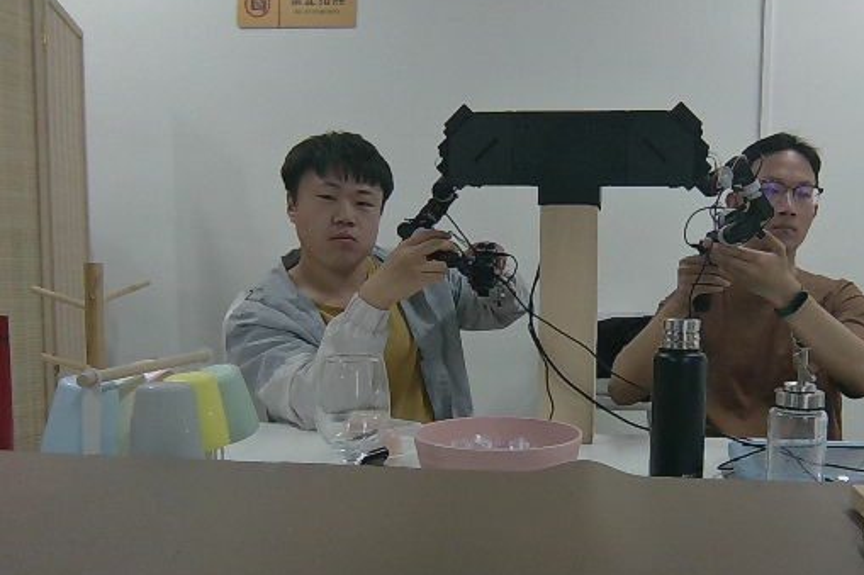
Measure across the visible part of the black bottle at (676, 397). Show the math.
True span ≈ 6.7 cm
Edges: (652, 397), (705, 398)
Span in the image = √((705 - 652)² + (398 - 397)²) = 53 px
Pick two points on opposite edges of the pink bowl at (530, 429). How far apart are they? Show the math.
True span ≈ 18.0 cm
Edges: (414, 441), (579, 445)
Span in the image = √((579 - 414)² + (445 - 441)²) = 165 px
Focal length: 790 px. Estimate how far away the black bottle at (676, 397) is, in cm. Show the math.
Distance from the camera = focal length × true span / span in the image = 790 × 6.7 / 53 = 99.9 cm
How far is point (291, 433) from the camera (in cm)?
137.3
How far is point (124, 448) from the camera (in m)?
0.832
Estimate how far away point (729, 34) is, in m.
2.464
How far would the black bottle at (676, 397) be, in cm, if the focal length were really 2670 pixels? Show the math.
Distance from the camera = focal length × true span / span in the image = 2670 × 6.7 / 53 = 337.5 cm
